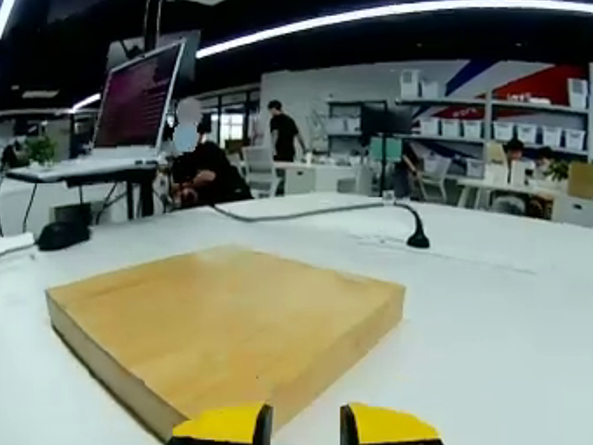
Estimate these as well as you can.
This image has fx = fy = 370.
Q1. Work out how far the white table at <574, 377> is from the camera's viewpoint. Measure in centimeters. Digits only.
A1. 18.2

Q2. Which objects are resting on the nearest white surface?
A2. A wooden board, a black mouse and a cable

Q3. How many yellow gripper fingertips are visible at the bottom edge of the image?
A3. Two

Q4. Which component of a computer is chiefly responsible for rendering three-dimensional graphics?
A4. The graphics processing unit

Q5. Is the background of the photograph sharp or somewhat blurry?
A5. Somewhat blurry

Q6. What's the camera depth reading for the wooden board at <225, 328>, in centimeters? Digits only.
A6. 21.4

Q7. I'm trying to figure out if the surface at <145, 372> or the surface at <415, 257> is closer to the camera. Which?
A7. surface at <145, 372>

